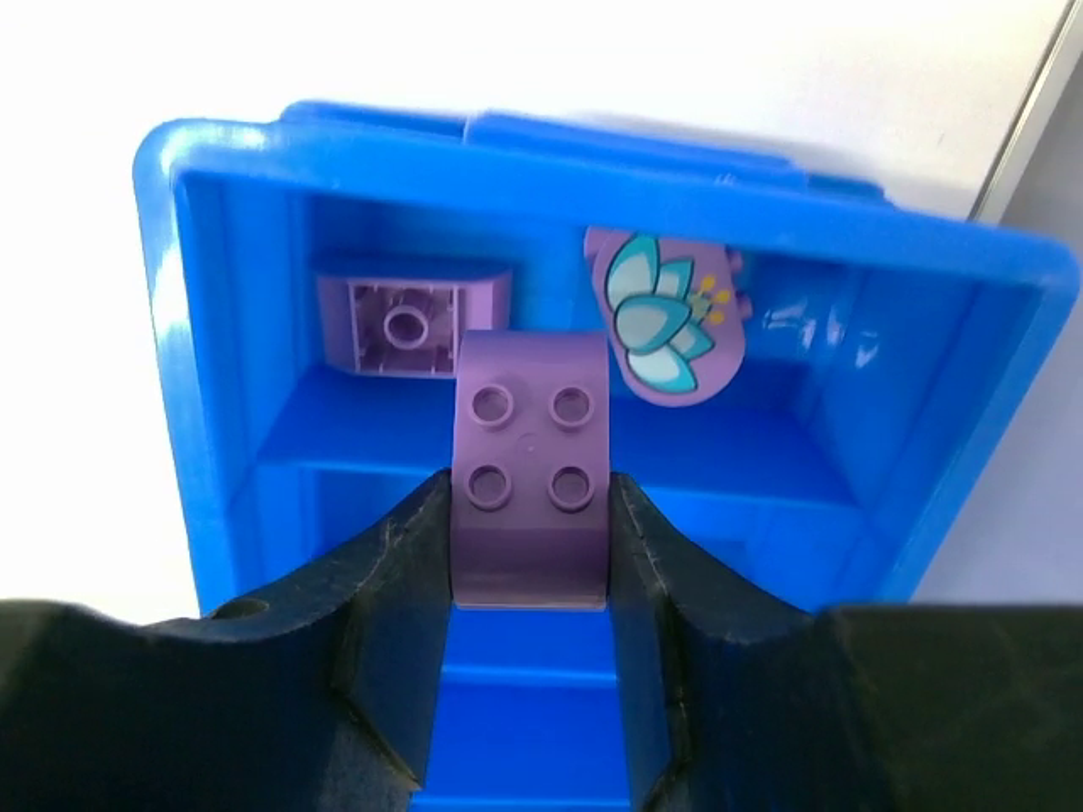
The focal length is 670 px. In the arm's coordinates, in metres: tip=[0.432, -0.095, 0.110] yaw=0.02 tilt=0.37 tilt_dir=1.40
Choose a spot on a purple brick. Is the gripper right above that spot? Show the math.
Purple brick: at (530, 491)
Where the gripper would land: (531, 484)
Gap right in the picture ≈ -0.001 m
Gap up in the picture ≈ 0.007 m
Picture right, in the arm's axes = (cos(yaw), sin(yaw)) = (cos(0.02), sin(0.02)) = (1.000, 0.020)
Picture up, in the arm's axes = (-sin(yaw), cos(yaw)) = (-0.020, 1.000)
Move = gap right × picture right + gap up × picture up = -0.001 × (1.000, 0.020) + 0.007 × (-0.020, 1.000) = (-0.001, 0.007) m
New position = tip + move = (0.432, -0.095) + (-0.001, 0.007) = (0.431, -0.088) m
Distance to move = √((-0.001)² + 0.007²) = 0.007 m
Lined up (within 0.02 m)? 0.007 < 0.02, so yes
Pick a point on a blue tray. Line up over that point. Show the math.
Blue tray: at (190, 339)
Where the gripper would land: (531, 484)
Gap right in the picture ≈ -0.070 m
Gap up in the picture ≈ 0.033 m
Picture right, in the arm's axes = (cos(yaw), sin(yaw)) = (cos(0.02), sin(0.02)) = (1.000, 0.020)
Picture up, in the arm's axes = (-sin(yaw), cos(yaw)) = (-0.020, 1.000)
Move = gap right × picture right + gap up × picture up = -0.070 × (1.000, 0.020) + 0.033 × (-0.020, 1.000) = (-0.071, 0.032) m
New position = tip + move = (0.432, -0.095) + (-0.071, 0.032) = (0.361, -0.063) m
Distance to move = √((-0.071)² + 0.032²) = 0.078 m
Lined up before the move (within 0.02 m)? 0.078 ≥ 0.02, so no
